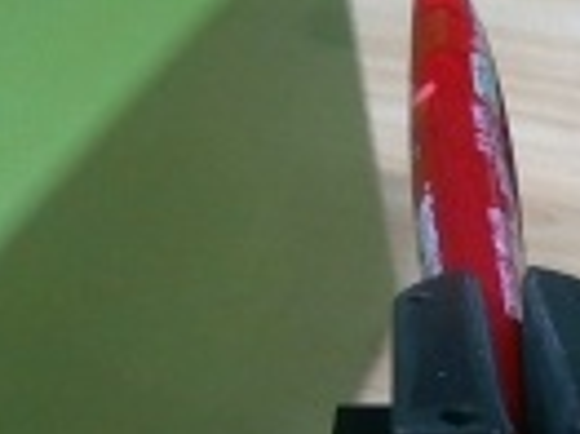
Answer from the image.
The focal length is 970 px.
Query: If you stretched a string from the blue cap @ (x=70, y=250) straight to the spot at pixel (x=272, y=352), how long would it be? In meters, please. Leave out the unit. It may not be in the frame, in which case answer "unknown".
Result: unknown
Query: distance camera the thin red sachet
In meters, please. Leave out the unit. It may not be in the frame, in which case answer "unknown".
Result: 0.122
